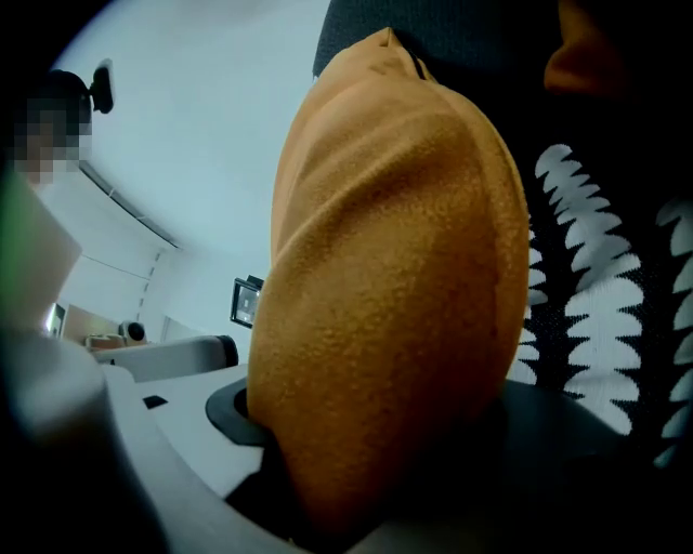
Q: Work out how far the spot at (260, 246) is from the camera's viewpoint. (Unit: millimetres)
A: ~1113 mm.
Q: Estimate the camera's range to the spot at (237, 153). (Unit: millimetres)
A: ~657 mm.
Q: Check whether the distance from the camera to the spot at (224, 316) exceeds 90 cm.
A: Yes.
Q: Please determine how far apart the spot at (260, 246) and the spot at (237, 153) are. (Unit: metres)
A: ~0.638 m.
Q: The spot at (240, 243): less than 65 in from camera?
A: Yes.
